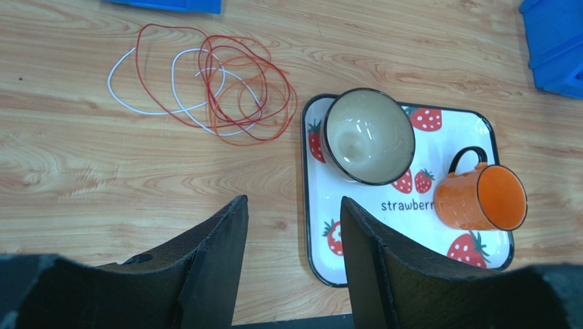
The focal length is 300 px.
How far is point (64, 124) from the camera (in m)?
0.338
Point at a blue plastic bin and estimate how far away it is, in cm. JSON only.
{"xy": [553, 16], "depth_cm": 57.7}
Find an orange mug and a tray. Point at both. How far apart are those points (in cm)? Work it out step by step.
Orange mug: pixel (490, 181), depth ≈ 43.0 cm
Tray: pixel (402, 207), depth ≈ 44.5 cm
Offset across the image ≈ 13.3 cm
Depth offset = 44.5 - 43.0 = 1.5 cm
Straight-line distance = √(offset across the image² + depth offset²) = √(13.3² + 1.5²) = 13.4 cm
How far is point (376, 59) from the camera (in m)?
0.494
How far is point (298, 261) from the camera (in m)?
0.384
